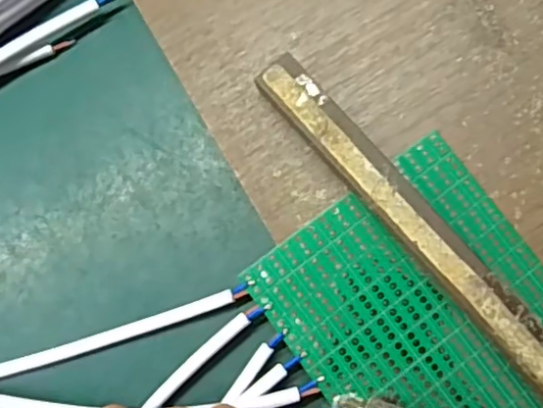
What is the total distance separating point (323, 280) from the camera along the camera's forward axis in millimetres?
271

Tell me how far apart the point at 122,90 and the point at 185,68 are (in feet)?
0.111

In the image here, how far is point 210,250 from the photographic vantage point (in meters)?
0.290

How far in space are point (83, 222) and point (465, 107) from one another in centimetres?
18.4

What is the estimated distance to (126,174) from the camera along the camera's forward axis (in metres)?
0.299

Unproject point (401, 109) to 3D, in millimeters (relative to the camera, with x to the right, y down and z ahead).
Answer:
(61, -44, 279)

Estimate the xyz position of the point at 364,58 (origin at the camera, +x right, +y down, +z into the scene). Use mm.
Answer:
(44, -68, 284)

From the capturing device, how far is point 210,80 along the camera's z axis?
11.46 inches

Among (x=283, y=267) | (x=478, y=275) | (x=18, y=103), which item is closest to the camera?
(x=478, y=275)

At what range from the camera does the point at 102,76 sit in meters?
0.307

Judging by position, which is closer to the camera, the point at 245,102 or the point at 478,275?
the point at 478,275

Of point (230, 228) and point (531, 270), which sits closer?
point (531, 270)

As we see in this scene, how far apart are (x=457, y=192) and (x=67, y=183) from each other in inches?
7.11

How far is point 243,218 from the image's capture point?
0.950 feet

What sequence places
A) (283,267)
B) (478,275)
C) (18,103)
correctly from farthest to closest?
(18,103) > (283,267) > (478,275)

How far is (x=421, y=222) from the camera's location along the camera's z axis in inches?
10.01

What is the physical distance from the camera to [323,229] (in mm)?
274

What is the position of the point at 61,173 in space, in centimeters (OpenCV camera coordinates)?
(-9.5, -1.4, 30.5)

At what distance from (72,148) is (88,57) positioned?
0.145 ft

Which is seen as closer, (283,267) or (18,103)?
(283,267)

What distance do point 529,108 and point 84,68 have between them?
0.211 meters

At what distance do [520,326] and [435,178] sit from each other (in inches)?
2.96

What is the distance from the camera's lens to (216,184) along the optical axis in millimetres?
293
